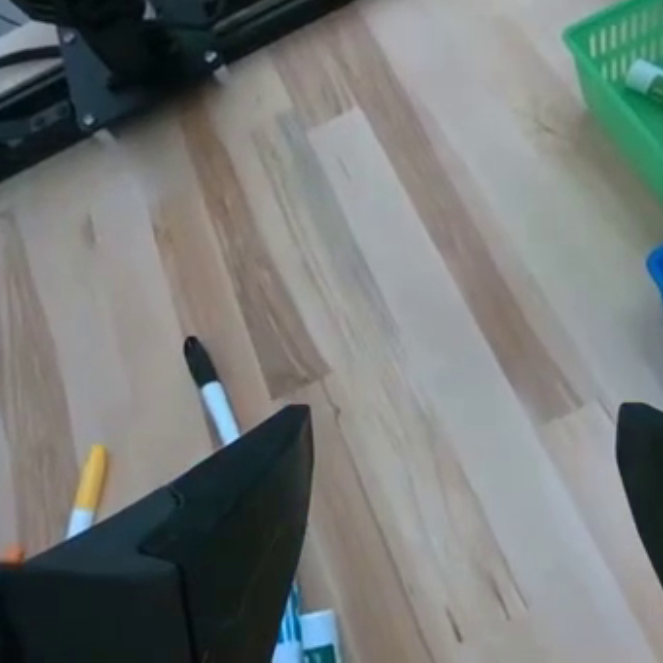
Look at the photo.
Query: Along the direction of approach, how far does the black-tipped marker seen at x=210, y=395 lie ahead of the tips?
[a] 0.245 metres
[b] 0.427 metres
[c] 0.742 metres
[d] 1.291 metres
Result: a
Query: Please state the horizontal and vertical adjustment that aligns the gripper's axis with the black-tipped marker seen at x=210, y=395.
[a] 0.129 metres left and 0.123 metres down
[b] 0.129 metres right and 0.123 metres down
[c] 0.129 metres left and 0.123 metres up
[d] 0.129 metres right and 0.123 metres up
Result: a
